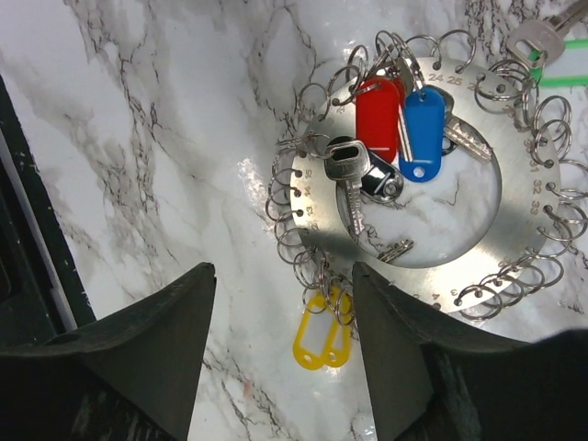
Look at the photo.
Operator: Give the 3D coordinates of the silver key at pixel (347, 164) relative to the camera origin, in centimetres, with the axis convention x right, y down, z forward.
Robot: 2.8, -3.2, 19.9
